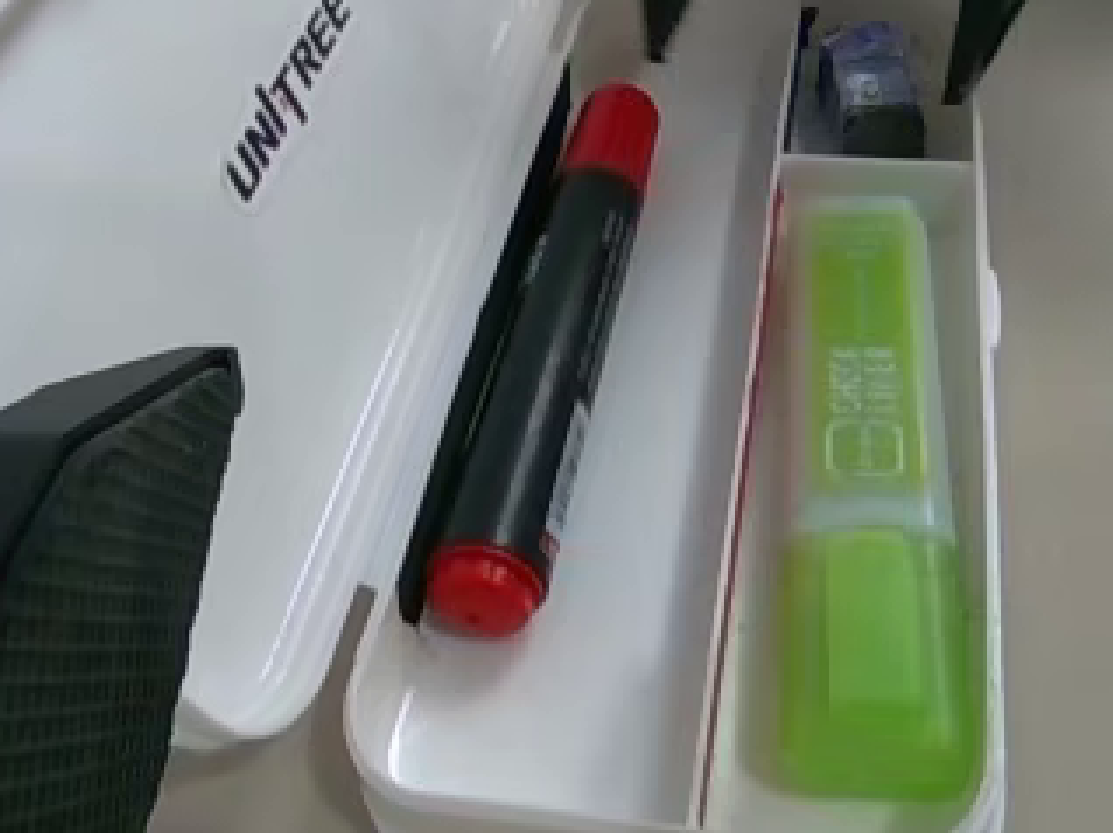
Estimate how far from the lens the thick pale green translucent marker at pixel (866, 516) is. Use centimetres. Depth: 21 centimetres.
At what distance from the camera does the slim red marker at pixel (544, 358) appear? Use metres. It's roughly 0.22 metres from the lens.
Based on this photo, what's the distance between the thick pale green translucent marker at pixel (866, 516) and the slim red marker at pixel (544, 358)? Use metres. About 0.06 metres, straight-line.
